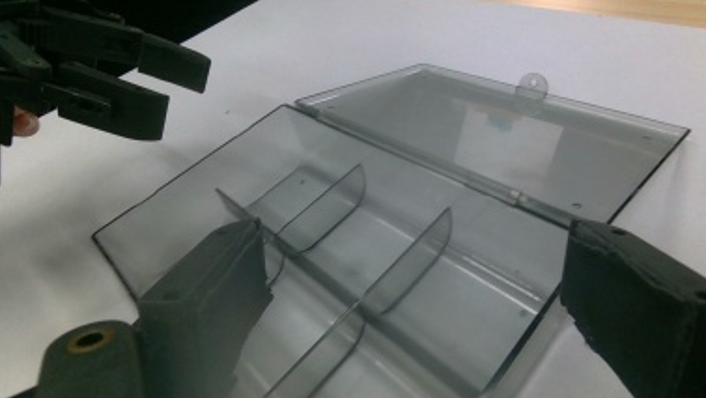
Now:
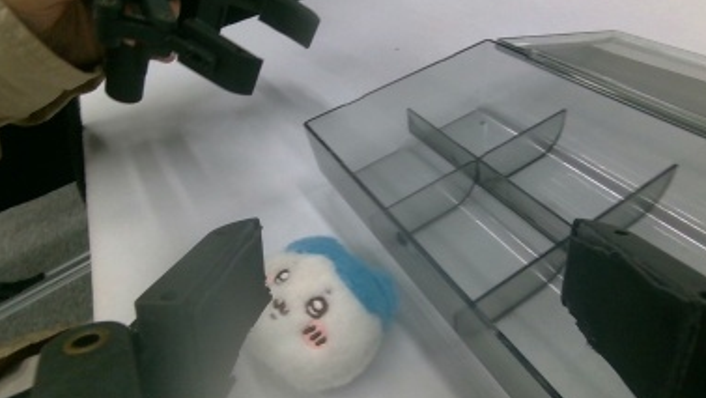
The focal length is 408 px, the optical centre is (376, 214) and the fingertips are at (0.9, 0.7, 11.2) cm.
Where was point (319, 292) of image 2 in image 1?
out of view
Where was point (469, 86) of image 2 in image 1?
[280, 151]
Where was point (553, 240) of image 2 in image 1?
[349, 304]
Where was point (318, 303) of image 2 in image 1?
out of view
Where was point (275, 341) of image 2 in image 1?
out of view
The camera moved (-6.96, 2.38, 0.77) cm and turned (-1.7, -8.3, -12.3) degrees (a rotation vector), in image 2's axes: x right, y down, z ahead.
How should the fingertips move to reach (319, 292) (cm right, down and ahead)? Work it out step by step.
Match in image 1: out of view, so can't triangulate
Depth ≈ 14.5 cm
Right of the camera = (x − centre x) × depth / focal length = (319 − 376) × 14.5 / 408 = -2.0 cm
Down from the camera = (y − centre y) × depth / focal length = (292 − 214) × 14.5 / 408 = 2.8 cm
Offset = (right, down, depth) − fingertips = (-2.0, 2.8, 14.5) − (0.9, 0.7, 11.2) = (-2.9, 2.1, 3.3) cm
Between the fingers? no
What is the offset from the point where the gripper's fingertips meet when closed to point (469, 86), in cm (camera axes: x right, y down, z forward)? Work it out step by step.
Match in image 1: (280, 151)
Lens distortion: small
Corrected for the turn = (280, 151) rotated by (1.7, 8.3, 12.3) degrees = (356, 128)
Shift in x = 356 − 469 = -113 px
Pixels from centre = 356 − 376 = -20 px
Depth = (focal length × move right − pixels from centre × move ahead) / shift = (408 × (-6.96) − (-20) × 0.77) / (-113) = (-2839.68 − (-15.4)) / (-113) = -2824.28 / (-113) = 25.0 cm
Right of the camera = (x − centre x) × depth / focal length = (469 − 376) × 25.0 / 408 = 5.7 cm
Down from the camera = (y − centre y) × depth / focal length = (86 − 214) × 25.0 / 408 = -7.8 cm
Offset = (right, down, depth) − fingertips = (5.7, -7.8, 25.0) − (0.9, 0.7, 11.2) = (4.8, -8.5, 13.8) cm
Between the fingers? no
